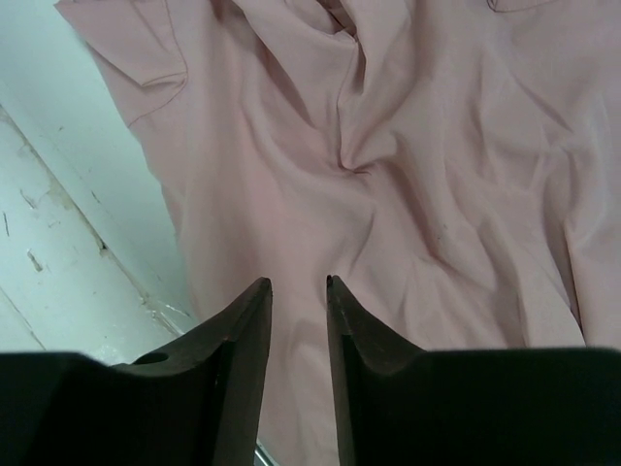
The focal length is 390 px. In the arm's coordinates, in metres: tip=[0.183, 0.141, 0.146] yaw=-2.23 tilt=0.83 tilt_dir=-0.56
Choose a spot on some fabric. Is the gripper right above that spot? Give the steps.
Fabric: at (417, 149)
Spot straight below the gripper: (325, 254)
Gap right in the picture: about 0.060 m
Gap up in the picture: about 0.065 m
Picture right, in the arm's axes = (cos(yaw), sin(yaw)) = (cos(-2.23), sin(-2.23)) = (-0.612, -0.790)
Picture up, in the arm's axes = (-sin(yaw), cos(yaw)) = (0.790, -0.612)
Move = gap right * picture right + gap up * picture up = 0.060 * (-0.612, -0.790) + 0.065 * (0.790, -0.612) = (0.015, -0.087) m
Goal = tip + move = (0.183, 0.141) + (0.015, -0.087) = (0.198, 0.054) m
Length of the move = sqrt(0.015^2 + (-0.087)^2) = 0.088 m
Lined up (within 0.02 m)? 0.088 >= 0.02, so no
